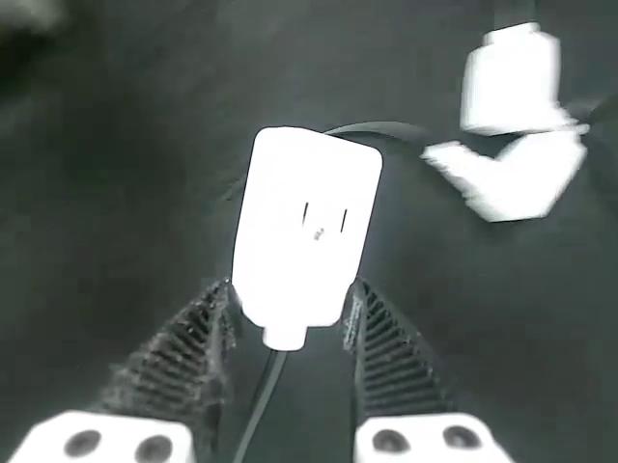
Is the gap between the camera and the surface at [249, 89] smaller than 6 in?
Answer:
no
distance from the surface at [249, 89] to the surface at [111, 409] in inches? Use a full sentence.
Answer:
The distance separating the surface at [249, 89] and the surface at [111, 409] is roughly 7.0 in.
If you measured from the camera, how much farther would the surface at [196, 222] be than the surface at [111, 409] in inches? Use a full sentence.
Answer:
Depth-wise, the surface at [196, 222] exceeds the surface at [111, 409] by 5.7 in.
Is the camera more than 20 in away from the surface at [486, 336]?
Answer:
no
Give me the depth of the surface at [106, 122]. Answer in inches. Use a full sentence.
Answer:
From the lens, the surface at [106, 122] is about 8.7 in away.
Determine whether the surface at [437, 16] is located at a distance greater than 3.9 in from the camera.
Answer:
yes
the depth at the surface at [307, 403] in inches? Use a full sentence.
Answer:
The surface at [307, 403] is at a depth of 9.5 in.
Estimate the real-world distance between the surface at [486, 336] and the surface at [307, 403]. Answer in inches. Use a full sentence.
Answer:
The 3D distance between the surface at [486, 336] and the surface at [307, 403] comes to 4.2 in.
